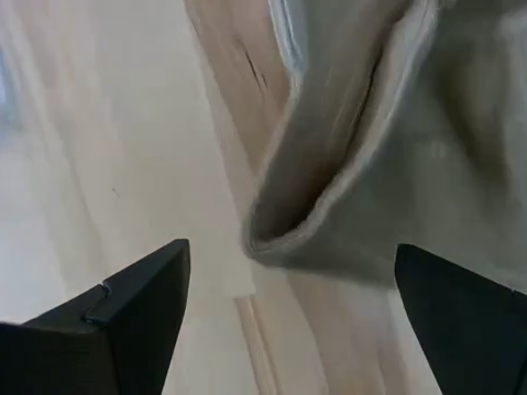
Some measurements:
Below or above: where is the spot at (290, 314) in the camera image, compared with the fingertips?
Below
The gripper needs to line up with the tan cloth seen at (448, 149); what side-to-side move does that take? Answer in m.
0.061 m right
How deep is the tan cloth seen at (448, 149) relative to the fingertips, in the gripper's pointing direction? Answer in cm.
Roughly 4.7 cm
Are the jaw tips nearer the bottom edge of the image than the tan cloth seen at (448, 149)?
Yes
